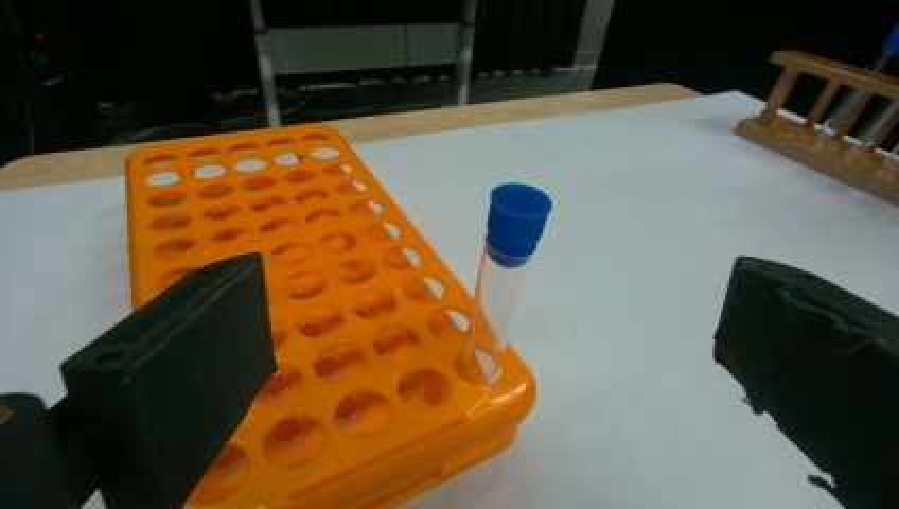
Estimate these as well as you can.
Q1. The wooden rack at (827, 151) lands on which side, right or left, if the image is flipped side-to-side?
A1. Left.

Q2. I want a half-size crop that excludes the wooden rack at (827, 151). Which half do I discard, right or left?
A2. Right.

